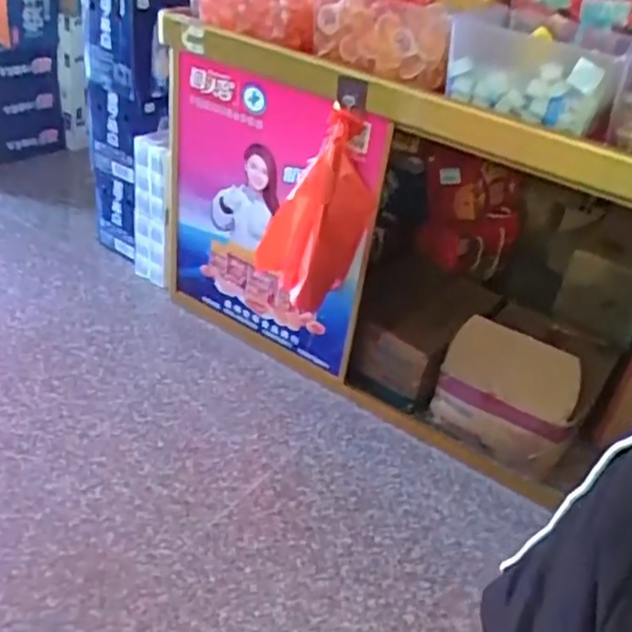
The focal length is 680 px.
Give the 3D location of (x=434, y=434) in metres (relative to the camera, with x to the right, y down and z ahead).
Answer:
(0.287, 0.287, 1.634)

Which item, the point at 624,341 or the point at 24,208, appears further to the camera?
the point at 24,208

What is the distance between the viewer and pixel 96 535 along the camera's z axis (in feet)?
3.956

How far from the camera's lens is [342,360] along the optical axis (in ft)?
5.393

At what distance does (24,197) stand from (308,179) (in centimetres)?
146.8

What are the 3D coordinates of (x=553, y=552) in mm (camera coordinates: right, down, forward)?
(99, 99, 282)

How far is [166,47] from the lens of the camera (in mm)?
1617

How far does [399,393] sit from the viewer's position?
1.616m

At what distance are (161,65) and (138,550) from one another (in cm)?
115.8

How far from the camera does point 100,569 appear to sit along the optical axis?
45.35 inches

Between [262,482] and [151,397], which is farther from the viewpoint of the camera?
[151,397]

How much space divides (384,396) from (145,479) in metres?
0.611

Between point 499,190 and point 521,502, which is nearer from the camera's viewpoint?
point 521,502

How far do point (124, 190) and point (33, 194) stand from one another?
2.229ft

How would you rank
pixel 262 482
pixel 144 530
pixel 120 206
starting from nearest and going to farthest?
pixel 144 530, pixel 262 482, pixel 120 206

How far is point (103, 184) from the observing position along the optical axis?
203.4 centimetres

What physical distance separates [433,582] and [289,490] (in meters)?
0.329

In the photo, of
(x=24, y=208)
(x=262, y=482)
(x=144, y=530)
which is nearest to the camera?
(x=144, y=530)

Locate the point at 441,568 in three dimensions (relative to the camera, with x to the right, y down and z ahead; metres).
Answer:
(0.233, 0.471, 1.260)

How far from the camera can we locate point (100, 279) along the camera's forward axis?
6.477 feet

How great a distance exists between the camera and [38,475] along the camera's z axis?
131.1 cm

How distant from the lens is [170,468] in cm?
136.9

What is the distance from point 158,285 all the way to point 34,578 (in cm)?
98.3
